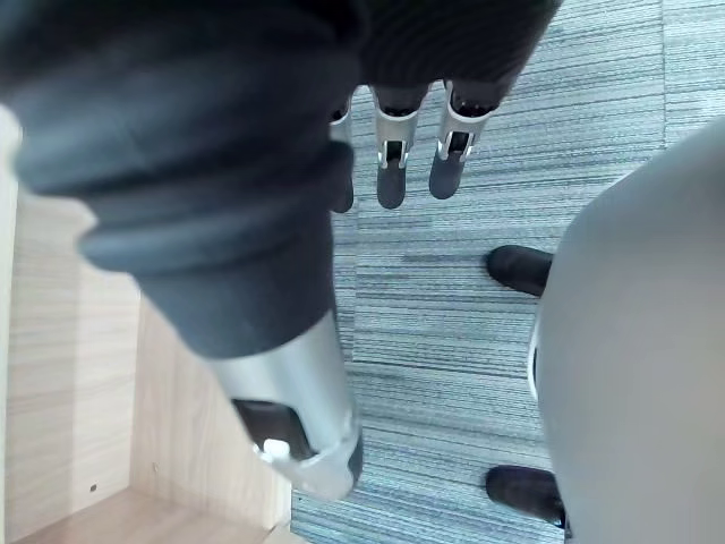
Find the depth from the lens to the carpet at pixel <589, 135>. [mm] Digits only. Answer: 515
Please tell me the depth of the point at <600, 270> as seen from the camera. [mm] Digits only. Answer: 171
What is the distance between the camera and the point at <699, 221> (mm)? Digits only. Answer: 133
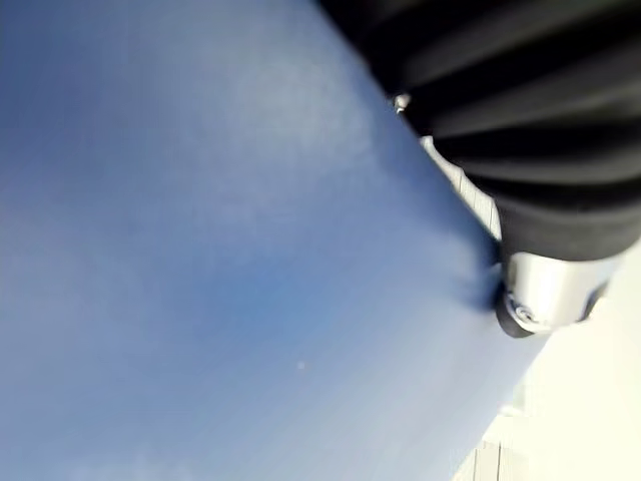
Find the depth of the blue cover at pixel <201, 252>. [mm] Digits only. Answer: 47
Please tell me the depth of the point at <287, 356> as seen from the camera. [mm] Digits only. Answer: 61
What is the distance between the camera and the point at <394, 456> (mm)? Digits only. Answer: 116
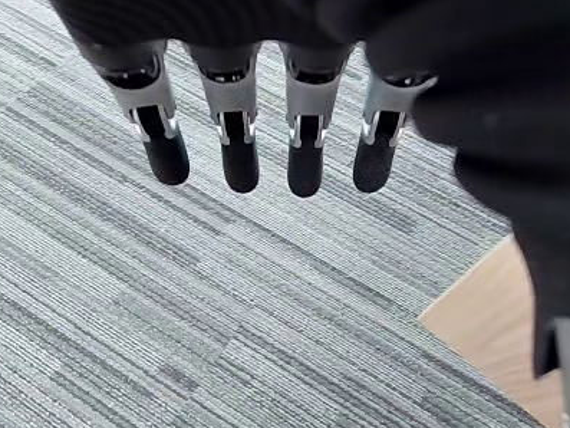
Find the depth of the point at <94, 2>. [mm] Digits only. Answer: 68
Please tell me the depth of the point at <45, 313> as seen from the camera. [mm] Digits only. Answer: 498
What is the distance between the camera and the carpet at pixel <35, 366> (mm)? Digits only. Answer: 465
